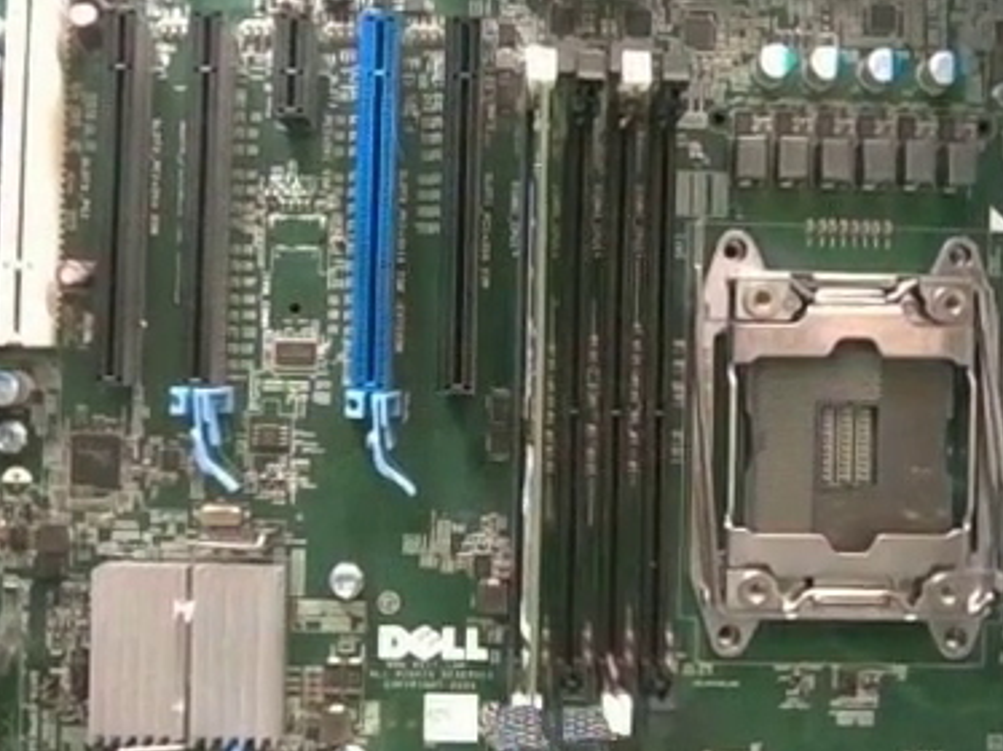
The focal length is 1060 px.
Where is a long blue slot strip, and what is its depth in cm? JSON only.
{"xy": [371, 398], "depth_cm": 24.8}
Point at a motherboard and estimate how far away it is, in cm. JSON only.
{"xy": [615, 272], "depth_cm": 25.9}
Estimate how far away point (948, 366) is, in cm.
25.8
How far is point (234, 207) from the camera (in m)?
0.260
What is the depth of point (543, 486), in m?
0.256
